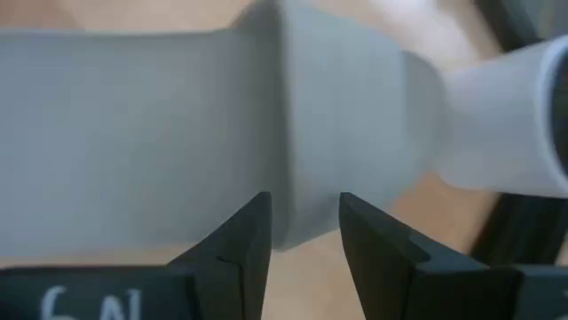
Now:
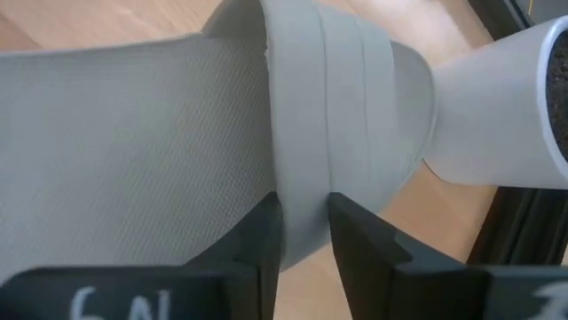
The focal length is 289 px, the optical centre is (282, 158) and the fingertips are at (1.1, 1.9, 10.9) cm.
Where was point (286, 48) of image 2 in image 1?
[303, 52]
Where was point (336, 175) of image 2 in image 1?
[346, 174]
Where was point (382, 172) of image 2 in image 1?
[391, 173]
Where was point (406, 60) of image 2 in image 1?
[417, 68]
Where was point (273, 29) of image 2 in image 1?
[292, 36]
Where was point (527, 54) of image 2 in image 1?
[529, 71]
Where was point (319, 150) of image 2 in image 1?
[331, 150]
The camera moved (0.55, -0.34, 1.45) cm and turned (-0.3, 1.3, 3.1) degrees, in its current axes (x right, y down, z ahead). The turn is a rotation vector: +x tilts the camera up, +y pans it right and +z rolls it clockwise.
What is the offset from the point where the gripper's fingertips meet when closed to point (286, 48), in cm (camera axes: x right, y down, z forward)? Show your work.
Match in image 1: (303, 52)
Lens distortion: small
With the camera's turn undone = (303, 52) rotated by (0.3, -1.3, -3.1) degrees = (291, 50)
Disparity in x = 291 - 286 = 5 px, too small to triangulate
Depth ~ 10.4 cm
Right of the camera = (x - centre x) * depth / focal length = (286 - 282) * 10.4 / 289 = 0.1 cm
Down from the camera = (y - centre y) * depth / focal length = (48 - 158) * 10.4 / 289 = -4.0 cm
From the fingertips = (right, down, depth) - fingertips = (0.1, -4.0, 10.4) - (1.1, 1.9, 10.9) = (-1.0, -5.9, -0.5) cm
Between the fingers? no
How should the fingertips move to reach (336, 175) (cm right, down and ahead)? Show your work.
Match in image 1: (346, 174)
Lens distortion: small
With the camera's turn undone = (346, 174) rotated by (0.3, -1.3, -3.1) degrees = (340, 169)
Disparity in y = 169 - 175 = -6 px, too small to triangulate
Depth ~ 11.3 cm
Right of the camera = (x - centre x) * depth / focal length = (336 - 282) * 11.3 / 289 = 2.1 cm
Down from the camera = (y - centre y) * depth / focal length = (175 - 158) * 11.3 / 289 = 0.7 cm
From the fingertips = (right, down, depth) - fingertips = (2.1, 0.7, 11.3) - (1.1, 1.9, 10.9) = (1.0, -1.2, 0.4) cm
Between the fingers? maybe
